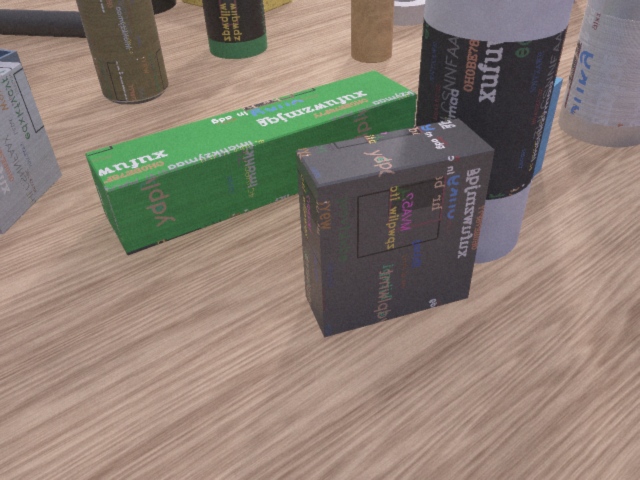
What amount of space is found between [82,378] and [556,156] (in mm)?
309

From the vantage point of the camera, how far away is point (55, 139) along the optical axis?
41.7cm

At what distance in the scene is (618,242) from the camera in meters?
0.31

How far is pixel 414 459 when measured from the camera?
213 mm

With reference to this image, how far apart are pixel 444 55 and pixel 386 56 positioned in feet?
0.92

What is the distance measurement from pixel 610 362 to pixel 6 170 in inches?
12.81

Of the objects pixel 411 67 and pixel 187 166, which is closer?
pixel 187 166

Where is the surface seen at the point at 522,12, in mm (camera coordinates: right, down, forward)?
(77, -86, 217)

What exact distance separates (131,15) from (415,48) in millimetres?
253

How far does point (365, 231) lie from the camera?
0.23 m

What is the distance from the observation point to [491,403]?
23.1 cm

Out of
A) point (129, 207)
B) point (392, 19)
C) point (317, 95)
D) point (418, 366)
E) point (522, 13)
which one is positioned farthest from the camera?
point (392, 19)

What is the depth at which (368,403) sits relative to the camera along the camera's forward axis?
0.23 m

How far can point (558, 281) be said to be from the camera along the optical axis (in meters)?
0.28

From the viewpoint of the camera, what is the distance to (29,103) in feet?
1.11

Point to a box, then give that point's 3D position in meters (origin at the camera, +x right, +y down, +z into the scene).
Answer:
[391,222], at (0.029, -0.007, 0.231)

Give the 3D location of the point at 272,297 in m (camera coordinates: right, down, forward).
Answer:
(-0.023, 0.028, 0.282)

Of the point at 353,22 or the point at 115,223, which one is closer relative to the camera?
the point at 115,223
